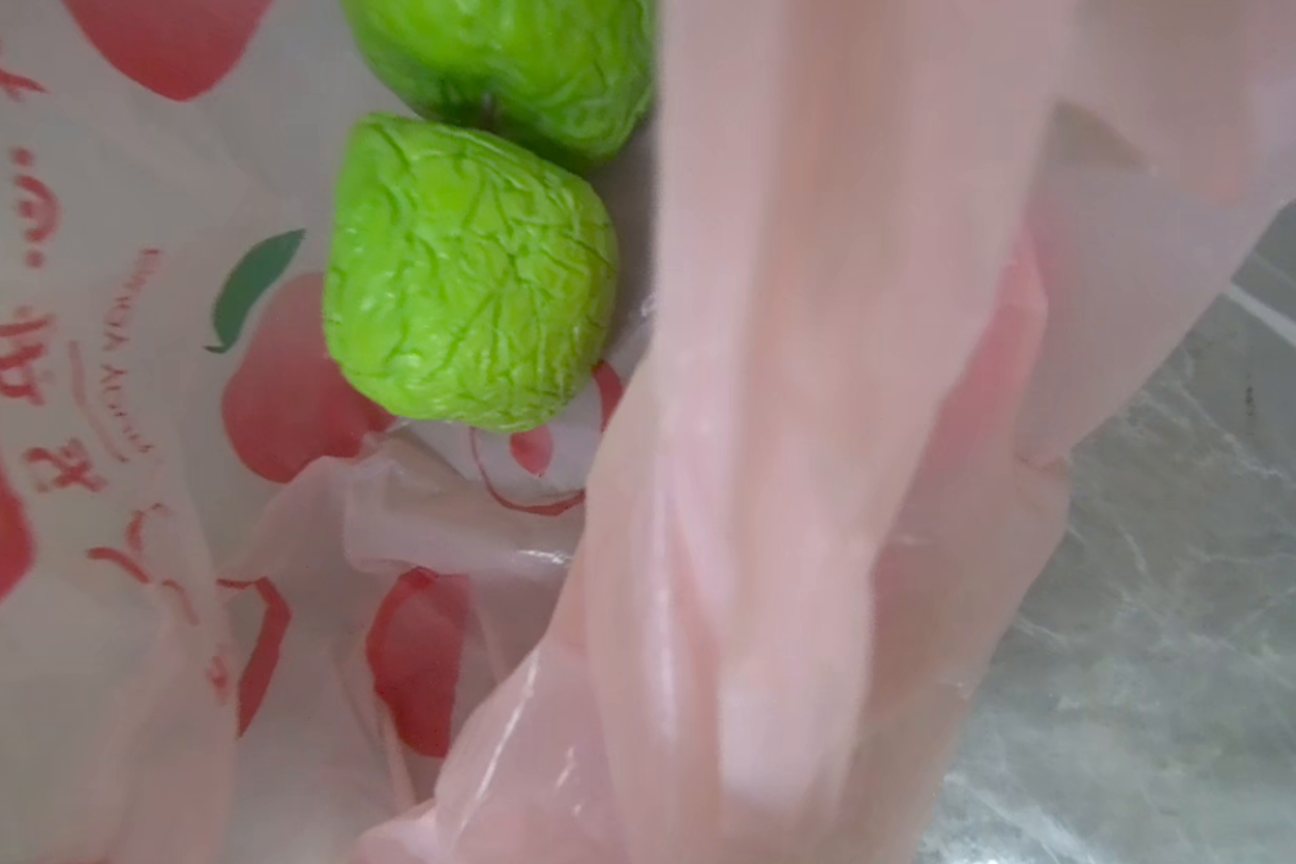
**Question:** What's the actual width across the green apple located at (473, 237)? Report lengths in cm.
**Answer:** Roughly 5.9 cm.

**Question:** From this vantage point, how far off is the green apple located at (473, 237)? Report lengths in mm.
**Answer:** Approximately 141 mm.

